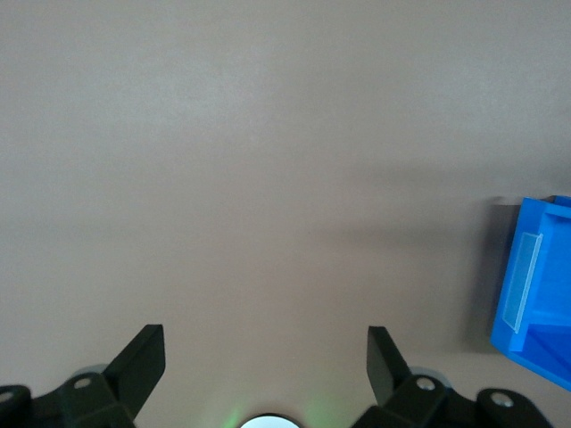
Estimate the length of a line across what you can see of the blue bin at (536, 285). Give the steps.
Actual size ~ 25.0 cm
Edge pixels: (531, 199), (531, 369)
Size in pixels = 369 - 199 = 170 px
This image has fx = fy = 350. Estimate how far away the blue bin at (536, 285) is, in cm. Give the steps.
Depth = focal length * actual size / size in pixels = 350 * 25.0 / 170 = 51.5 cm
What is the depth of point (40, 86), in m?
0.541
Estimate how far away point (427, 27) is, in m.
0.484
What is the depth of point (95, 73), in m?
0.531
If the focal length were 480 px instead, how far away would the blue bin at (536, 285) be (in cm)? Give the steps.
Depth = focal length * actual size / size in pixels = 480 * 25.0 / 170 = 70.6 cm
